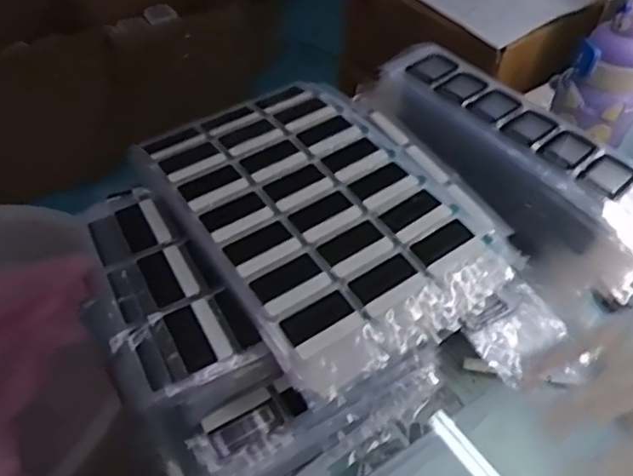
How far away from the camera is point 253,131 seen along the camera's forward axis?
545 mm

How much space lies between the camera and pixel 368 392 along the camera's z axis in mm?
457

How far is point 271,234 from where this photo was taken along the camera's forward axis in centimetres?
45.9

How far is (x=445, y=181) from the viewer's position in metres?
0.517

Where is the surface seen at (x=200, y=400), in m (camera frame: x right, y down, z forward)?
(-0.084, 0.117, 0.408)

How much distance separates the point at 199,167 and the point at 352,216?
0.485 feet

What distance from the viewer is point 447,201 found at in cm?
48.1

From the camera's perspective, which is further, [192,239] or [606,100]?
[606,100]

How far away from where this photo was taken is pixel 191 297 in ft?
1.432

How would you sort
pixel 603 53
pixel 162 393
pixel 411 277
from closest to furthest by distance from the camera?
pixel 162 393
pixel 411 277
pixel 603 53

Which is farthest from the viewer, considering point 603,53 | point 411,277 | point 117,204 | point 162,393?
point 603,53

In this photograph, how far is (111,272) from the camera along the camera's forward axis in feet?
1.509

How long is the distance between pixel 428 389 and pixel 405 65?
32.9 cm

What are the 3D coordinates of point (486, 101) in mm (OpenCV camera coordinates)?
(166, -133, 552)

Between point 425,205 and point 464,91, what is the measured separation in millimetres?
159

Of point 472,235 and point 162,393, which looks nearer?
point 162,393

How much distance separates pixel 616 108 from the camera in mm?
593

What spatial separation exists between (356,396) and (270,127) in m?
0.265

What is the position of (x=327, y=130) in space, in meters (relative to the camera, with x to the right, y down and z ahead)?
(0.011, -0.103, 0.540)

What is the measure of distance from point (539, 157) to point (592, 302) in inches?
5.54

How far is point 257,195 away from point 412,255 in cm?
14.2

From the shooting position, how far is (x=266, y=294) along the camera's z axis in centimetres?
42.1
